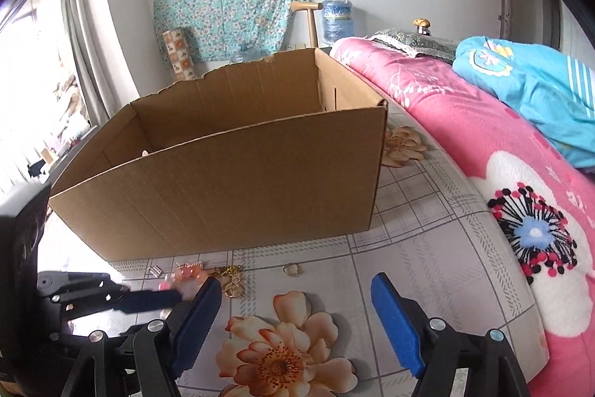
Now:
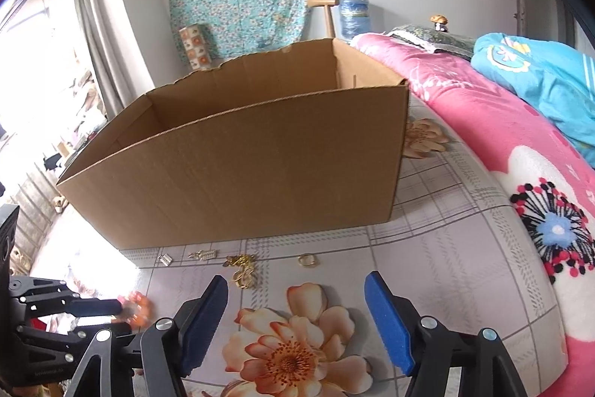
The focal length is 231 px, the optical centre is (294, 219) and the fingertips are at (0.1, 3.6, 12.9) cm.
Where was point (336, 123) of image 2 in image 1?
[317, 143]
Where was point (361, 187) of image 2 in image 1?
[342, 200]
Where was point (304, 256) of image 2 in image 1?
[289, 266]
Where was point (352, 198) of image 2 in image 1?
[333, 210]
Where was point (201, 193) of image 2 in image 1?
[189, 209]
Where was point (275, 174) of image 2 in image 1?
[260, 191]
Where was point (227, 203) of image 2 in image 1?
[214, 218]
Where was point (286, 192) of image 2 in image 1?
[270, 206]
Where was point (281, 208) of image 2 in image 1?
[265, 222]
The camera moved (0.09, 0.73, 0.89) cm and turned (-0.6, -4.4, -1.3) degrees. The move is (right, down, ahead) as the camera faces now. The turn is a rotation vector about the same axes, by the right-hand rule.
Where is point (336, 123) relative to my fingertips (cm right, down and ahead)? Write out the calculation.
In image 1: (317, 143)
Lens distortion: too large to triangulate
Depth by eye ≈ 11.0 cm
Right of the camera ≈ 2.1 cm
Down from the camera ≈ -4.9 cm
From the fingertips = (right, down, depth) − fingertips = (2.1, -4.9, 11.0) − (0.1, 3.6, 12.9) = (2.0, -8.5, -1.9) cm
Is that point where the fingertips would close? no
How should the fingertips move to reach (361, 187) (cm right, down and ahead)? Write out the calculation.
In image 1: (342, 200)
Lens distortion: too large to triangulate
Depth by eye ≈ 14.7 cm
Right of the camera ≈ 4.4 cm
Down from the camera ≈ -2.1 cm
From the fingertips = (right, down, depth) − fingertips = (4.4, -2.1, 14.7) − (0.1, 3.6, 12.9) = (4.3, -5.7, 1.8) cm
Is that point where the fingertips would close? no
